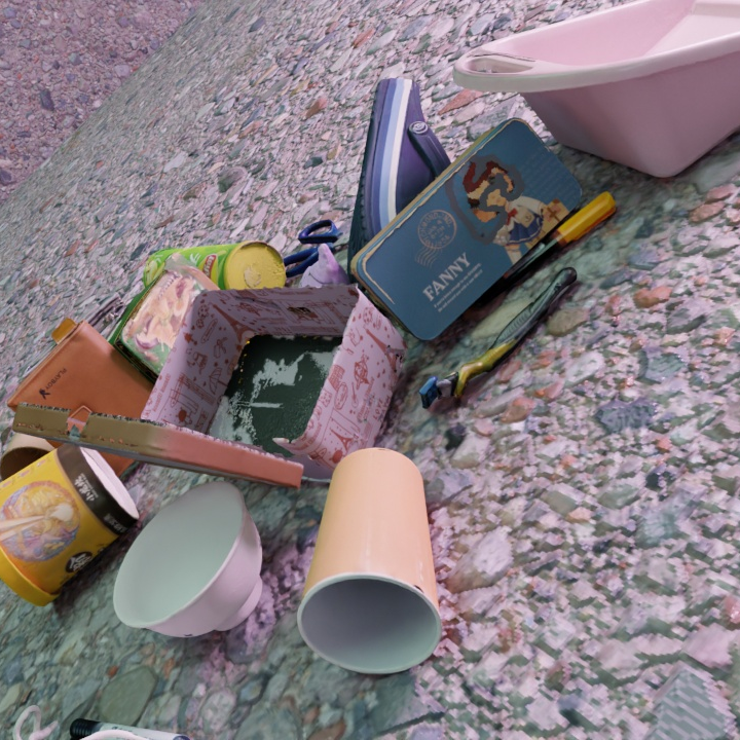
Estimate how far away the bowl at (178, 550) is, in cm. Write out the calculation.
Edges: (197, 485), (196, 637)
True size across the view ≈ 10.6 cm
Apparent size = √((197 - 196)² + (637 - 485)²) = 152 px
Focal length ≈ 940 px
Depth = focal length · true size / apparent size = 940 · 10.6 / 152 = 65.6 cm
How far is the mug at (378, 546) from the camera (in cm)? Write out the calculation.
Edges: (369, 448), (368, 673)
True size across the view ≈ 13.4 cm
Apparent size = √((369 - 368)² + (673 - 448)²) = 225 px
Depth = focal length · true size / apparent size = 940 · 13.4 / 225 = 56.0 cm
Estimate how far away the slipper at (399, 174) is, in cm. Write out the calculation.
Edges: (387, 78), (350, 273)
True size across the view ≈ 17.7 cm
Apparent size = √((387 - 350)² + (273 - 78)²) = 198 px
Depth = focal length · true size / apparent size = 940 · 17.7 / 198 = 84.0 cm
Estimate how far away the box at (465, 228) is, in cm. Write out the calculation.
Edges: (379, 307), (551, 151)
True size across the view ≈ 17.7 cm
Apparent size = √((551 - 379)² + (307 - 151)²) = 232 px
Depth = focal length · true size / apparent size = 940 · 17.7 / 232 = 71.7 cm
